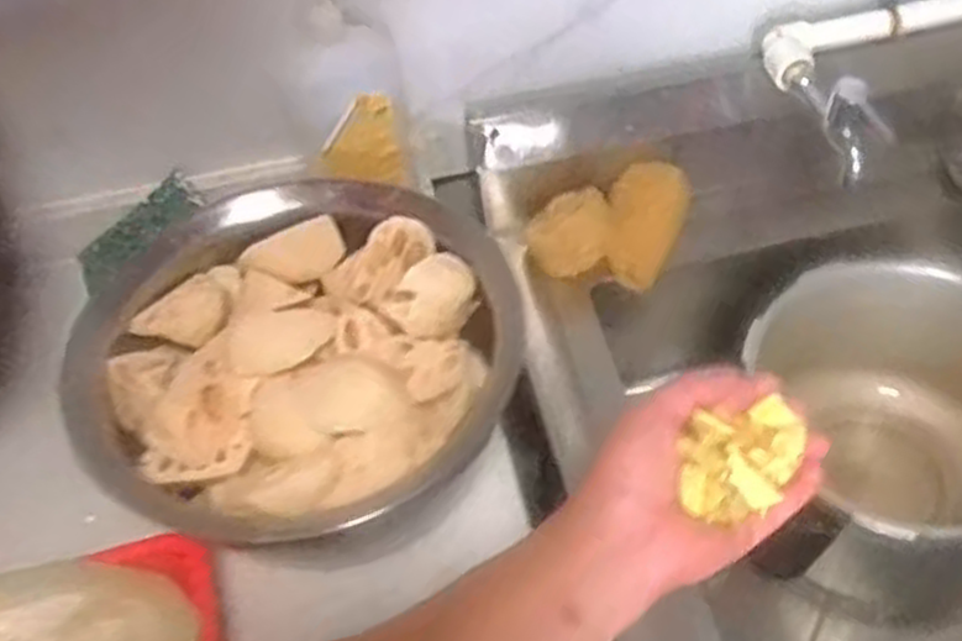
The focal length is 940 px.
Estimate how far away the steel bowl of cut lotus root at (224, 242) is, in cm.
66.7
